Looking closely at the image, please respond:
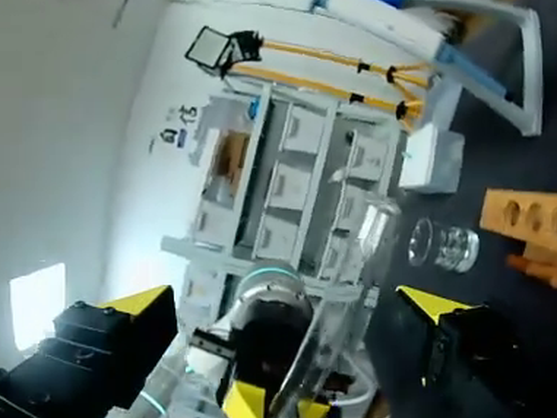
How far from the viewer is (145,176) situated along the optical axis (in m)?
2.47

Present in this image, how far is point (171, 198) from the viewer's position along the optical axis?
8.084 ft

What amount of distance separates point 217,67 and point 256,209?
110.4 cm

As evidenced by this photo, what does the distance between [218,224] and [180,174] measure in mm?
765

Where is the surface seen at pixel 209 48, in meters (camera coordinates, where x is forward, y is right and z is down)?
(1.609, -0.411, -0.932)

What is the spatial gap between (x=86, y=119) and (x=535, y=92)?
2.44 meters

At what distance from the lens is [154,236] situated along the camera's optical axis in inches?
98.84

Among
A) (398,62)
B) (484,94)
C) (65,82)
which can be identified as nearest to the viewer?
(484,94)

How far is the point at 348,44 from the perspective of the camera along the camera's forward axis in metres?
2.20

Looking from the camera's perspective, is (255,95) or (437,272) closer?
(437,272)

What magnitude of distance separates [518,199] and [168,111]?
2.61 metres

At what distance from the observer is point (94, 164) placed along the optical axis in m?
2.16

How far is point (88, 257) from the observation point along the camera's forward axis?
235.5 centimetres

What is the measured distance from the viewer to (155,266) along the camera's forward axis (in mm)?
2533

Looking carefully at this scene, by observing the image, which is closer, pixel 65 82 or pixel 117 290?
pixel 65 82

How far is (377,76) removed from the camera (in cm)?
216.7

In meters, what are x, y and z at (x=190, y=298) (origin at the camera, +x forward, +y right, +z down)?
(2.014, -0.603, 0.627)

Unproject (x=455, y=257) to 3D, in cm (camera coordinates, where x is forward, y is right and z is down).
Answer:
(35.0, 22.8, 6.8)

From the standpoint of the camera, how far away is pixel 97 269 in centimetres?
252.1

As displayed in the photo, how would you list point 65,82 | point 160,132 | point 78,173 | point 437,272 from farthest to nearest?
point 160,132
point 78,173
point 65,82
point 437,272

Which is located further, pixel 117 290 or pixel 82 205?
pixel 117 290

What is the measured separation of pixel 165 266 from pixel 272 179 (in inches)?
52.88

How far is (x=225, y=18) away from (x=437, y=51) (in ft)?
8.64
